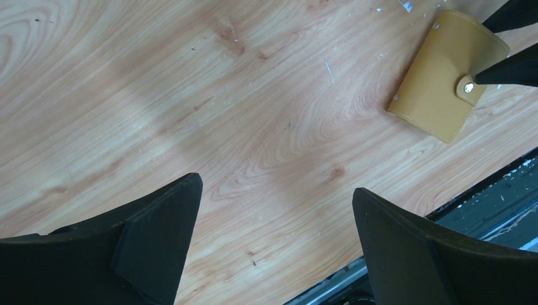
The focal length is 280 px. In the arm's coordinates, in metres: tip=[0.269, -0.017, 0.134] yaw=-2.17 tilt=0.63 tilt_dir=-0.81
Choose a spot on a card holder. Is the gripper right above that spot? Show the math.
Card holder: at (438, 95)
Going straight down, the gripper lands at: (255, 141)
Gap right in the image ≈ 0.173 m
Gap up in the image ≈ 0.047 m
Image right, in the arm's axes = (cos(yaw), sin(yaw)) = (cos(-2.17), sin(-2.17)) = (-0.564, -0.826)
Image up, in the arm's axes = (-sin(yaw), cos(yaw)) = (0.826, -0.564)
Move = gap right × image right + gap up × image up = 0.173 × (-0.564, -0.826) + 0.047 × (0.826, -0.564) = (-0.059, -0.169) m
New position = tip + move = (0.269, -0.017) + (-0.059, -0.169) = (0.210, -0.186) m
Length of the move = √((-0.059)² + (-0.169)²) = 0.179 m
Lined up (within 0.02 m)? 0.179 ≥ 0.02, so no
